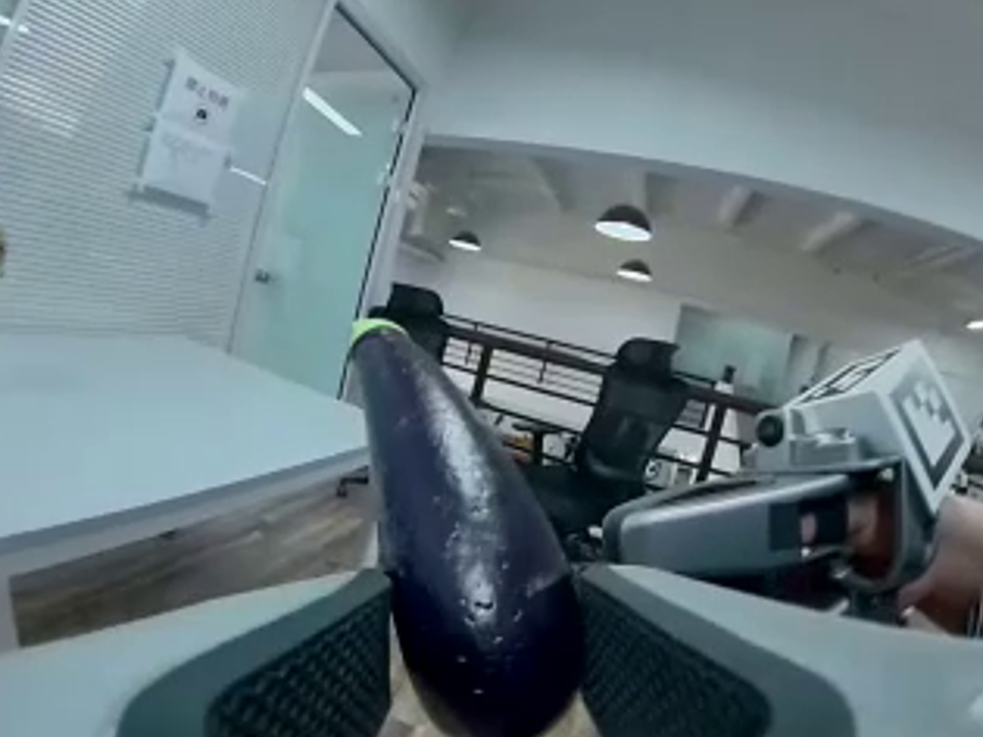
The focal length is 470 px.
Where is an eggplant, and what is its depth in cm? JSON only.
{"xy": [460, 541], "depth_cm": 9.6}
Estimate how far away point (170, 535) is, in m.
1.621
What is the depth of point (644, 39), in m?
2.510
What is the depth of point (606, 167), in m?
2.712
